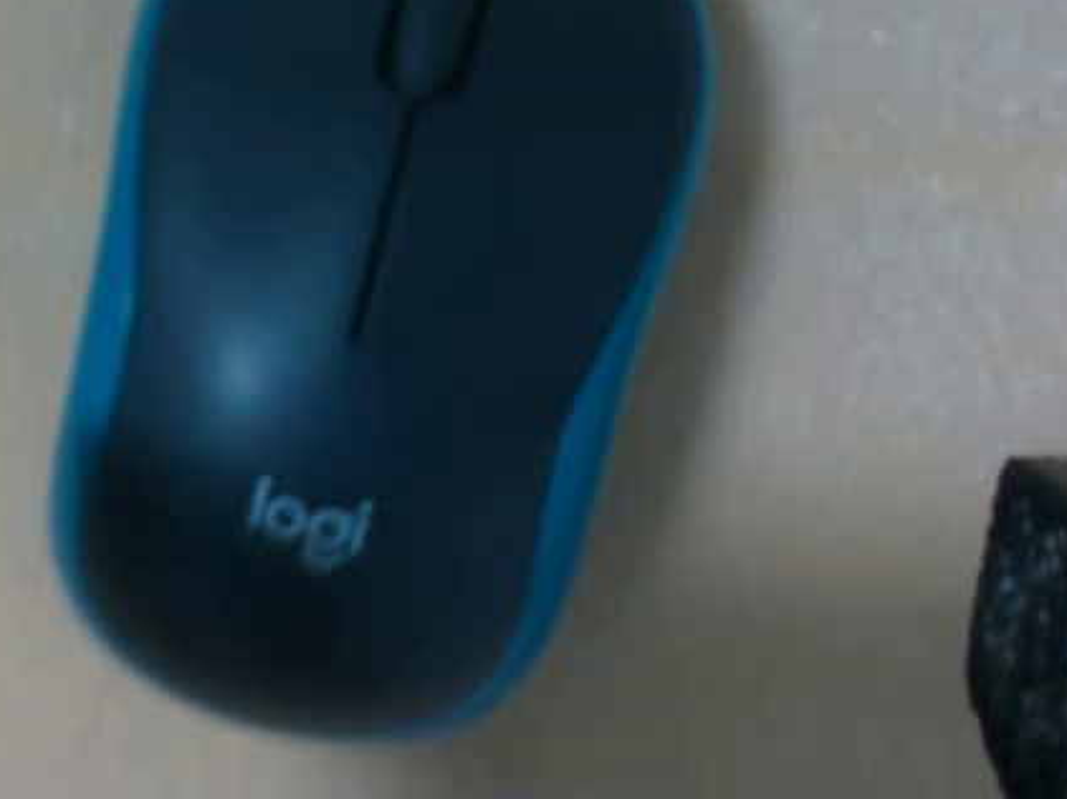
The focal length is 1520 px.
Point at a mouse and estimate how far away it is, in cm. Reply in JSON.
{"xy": [383, 281], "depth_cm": 14.8}
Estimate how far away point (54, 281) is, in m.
0.188
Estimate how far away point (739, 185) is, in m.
0.182
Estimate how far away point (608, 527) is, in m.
0.187
